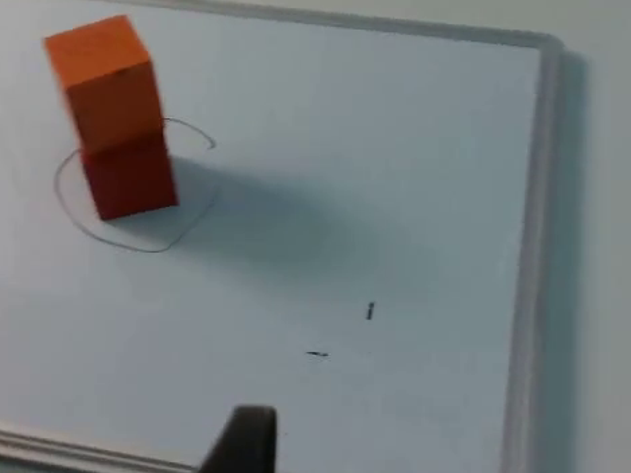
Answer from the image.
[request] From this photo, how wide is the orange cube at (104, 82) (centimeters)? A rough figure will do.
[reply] It measures about 5 centimeters.
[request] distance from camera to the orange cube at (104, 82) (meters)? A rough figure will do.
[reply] The orange cube at (104, 82) sits about 0.43 meters away.
